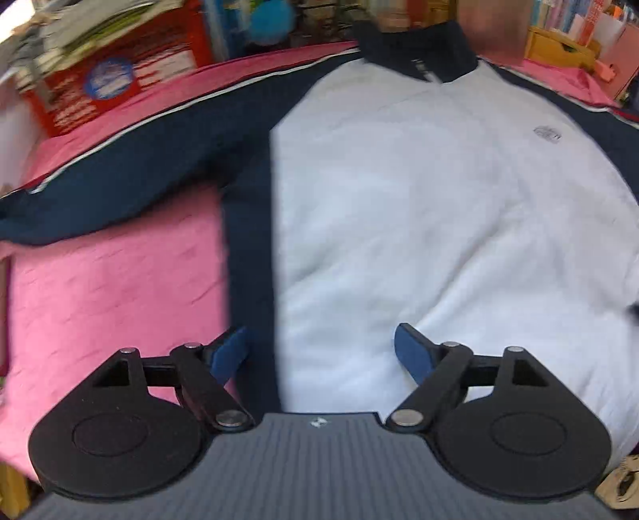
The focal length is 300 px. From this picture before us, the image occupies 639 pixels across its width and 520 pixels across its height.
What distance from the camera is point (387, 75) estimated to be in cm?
29.4

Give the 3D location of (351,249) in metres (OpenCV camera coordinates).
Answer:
(0.017, -0.007, 0.176)

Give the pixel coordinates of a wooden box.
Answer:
[559, 43]

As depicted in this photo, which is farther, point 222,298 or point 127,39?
point 127,39

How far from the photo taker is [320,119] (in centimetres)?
25.0

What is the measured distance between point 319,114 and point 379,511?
0.282 m

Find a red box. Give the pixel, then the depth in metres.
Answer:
(107, 83), 0.322 metres

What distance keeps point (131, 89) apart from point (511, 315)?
553 mm

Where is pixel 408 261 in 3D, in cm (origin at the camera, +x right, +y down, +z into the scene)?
(5.0, 0.0, 17.0)

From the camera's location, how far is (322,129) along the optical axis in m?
0.241

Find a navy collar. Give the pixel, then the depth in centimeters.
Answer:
[415,43], 32.2 centimeters

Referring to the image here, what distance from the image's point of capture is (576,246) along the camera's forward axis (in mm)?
169

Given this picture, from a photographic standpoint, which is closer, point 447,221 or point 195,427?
point 195,427

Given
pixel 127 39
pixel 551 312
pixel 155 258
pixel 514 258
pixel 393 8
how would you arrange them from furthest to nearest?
pixel 393 8
pixel 127 39
pixel 155 258
pixel 514 258
pixel 551 312

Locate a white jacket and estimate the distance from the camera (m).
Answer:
(431, 192), 0.199 m

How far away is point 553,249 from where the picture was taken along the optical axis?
0.170 m

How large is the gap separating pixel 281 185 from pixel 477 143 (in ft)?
0.584

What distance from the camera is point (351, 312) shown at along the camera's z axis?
0.155 meters

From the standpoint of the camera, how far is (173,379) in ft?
0.281

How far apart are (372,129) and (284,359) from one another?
199 millimetres

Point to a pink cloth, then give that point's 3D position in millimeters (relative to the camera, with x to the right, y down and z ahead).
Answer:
(112,288), at (-161, 21, 187)

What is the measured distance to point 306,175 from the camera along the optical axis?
21.2cm
